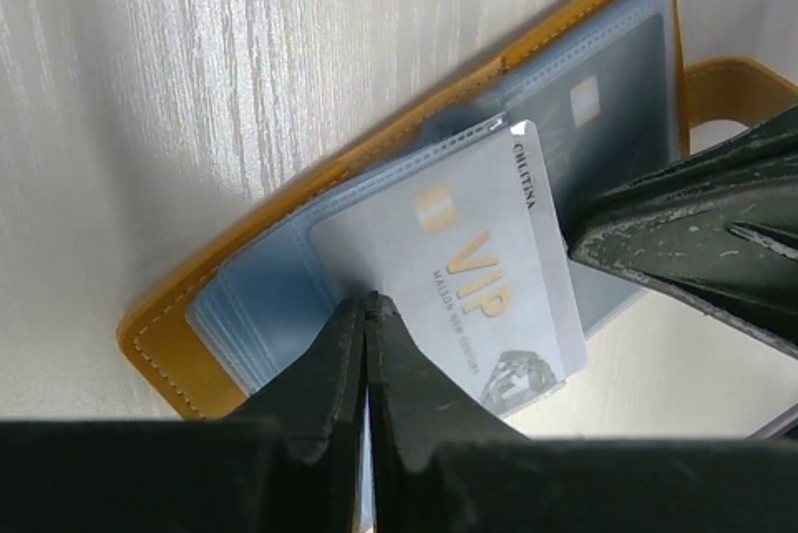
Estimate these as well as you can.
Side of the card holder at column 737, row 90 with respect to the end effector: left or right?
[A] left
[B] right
B
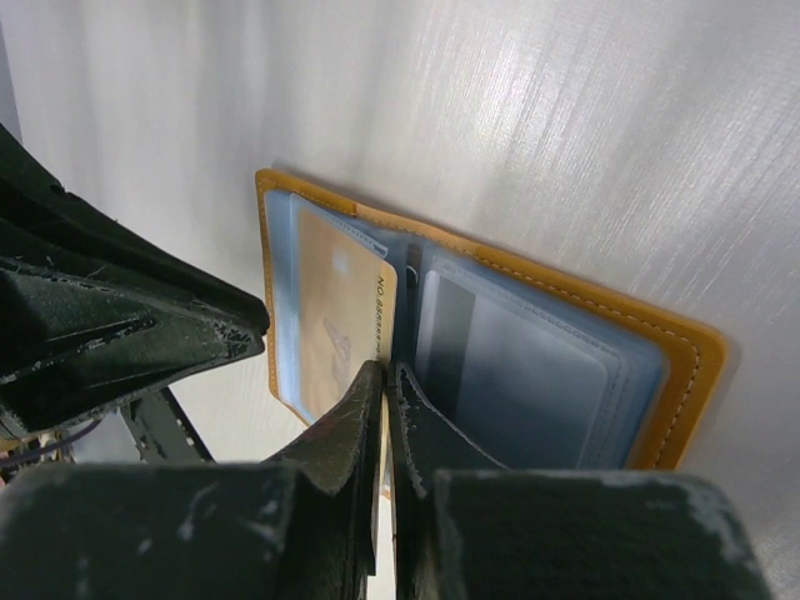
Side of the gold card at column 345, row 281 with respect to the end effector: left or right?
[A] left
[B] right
A
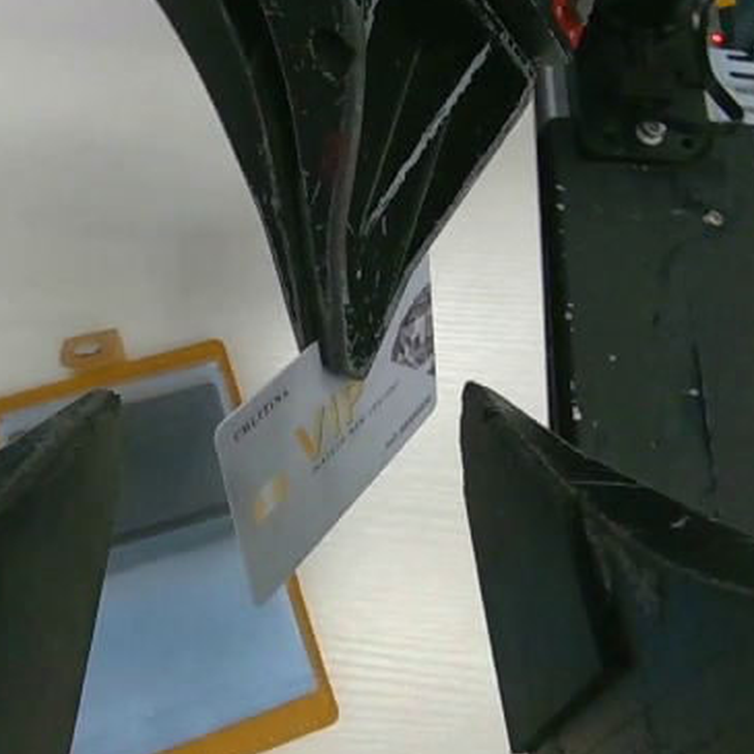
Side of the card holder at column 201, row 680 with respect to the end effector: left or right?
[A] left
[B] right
A
